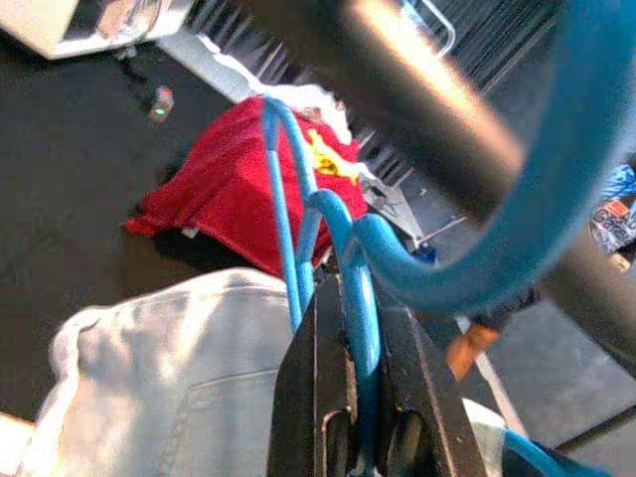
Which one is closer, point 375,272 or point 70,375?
point 375,272

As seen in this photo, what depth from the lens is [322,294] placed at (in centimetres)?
8.4

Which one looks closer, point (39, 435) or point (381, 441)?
point (381, 441)

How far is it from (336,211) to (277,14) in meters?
0.048

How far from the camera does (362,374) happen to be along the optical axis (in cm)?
7.1

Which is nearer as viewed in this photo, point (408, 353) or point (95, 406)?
point (408, 353)

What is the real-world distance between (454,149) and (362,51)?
33 mm

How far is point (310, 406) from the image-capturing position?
0.064 m

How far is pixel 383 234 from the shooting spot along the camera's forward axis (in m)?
0.069

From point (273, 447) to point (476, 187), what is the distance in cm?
7.7

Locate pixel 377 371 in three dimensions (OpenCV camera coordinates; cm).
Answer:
(1.1, 2.5, 7.1)

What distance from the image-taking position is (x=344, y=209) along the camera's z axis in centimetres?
9.4

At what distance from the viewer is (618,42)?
0.049 metres

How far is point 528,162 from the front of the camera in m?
0.055

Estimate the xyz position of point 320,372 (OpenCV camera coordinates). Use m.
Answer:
(0.001, 0.024, 0.068)

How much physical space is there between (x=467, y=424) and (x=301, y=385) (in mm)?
28

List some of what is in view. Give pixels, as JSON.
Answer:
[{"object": "blue hanger", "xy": [350, 260]}]

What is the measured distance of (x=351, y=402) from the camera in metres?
0.065
